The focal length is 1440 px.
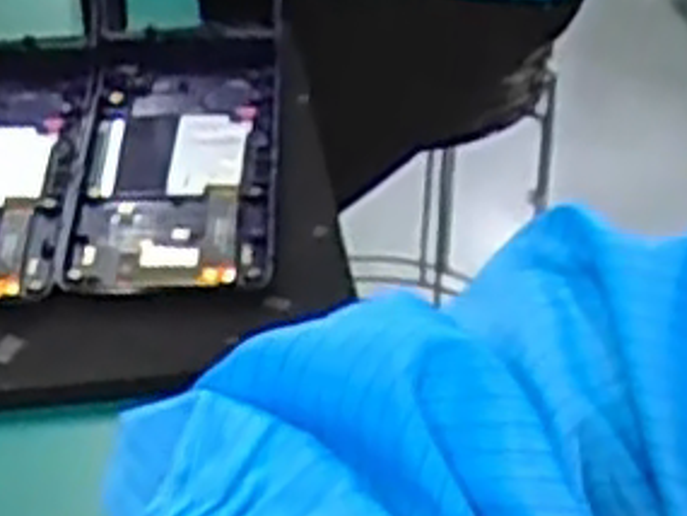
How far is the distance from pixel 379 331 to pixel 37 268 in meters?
0.278

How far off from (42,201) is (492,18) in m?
0.657

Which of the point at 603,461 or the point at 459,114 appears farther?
the point at 459,114

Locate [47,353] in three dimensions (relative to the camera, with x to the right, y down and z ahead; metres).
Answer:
(-0.105, 0.034, 0.504)

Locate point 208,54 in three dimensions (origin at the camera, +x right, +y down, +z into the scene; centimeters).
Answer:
(-6.0, -9.1, 64.6)

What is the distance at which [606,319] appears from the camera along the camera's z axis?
32.0 cm

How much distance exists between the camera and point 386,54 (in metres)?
1.153

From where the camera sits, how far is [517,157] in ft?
4.438

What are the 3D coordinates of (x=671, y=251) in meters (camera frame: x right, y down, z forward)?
(0.071, -0.001, 0.321)

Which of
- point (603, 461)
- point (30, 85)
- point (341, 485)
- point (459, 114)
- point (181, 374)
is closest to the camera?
point (341, 485)

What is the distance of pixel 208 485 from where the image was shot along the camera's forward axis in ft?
0.903

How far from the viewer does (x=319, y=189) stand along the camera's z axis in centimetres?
58.2

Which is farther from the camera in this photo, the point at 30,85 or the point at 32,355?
the point at 30,85

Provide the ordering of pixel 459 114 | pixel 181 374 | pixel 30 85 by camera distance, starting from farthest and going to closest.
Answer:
pixel 459 114 > pixel 30 85 > pixel 181 374

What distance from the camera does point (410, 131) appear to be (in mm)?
1248

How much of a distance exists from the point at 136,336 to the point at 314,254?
89 millimetres

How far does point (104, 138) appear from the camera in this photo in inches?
23.80

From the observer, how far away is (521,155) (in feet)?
4.435

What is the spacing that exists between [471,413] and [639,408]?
0.147 feet

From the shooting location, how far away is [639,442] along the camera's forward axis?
0.304 meters

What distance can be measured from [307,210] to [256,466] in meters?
0.307

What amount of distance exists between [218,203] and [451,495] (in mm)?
312

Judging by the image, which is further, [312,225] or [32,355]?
[312,225]
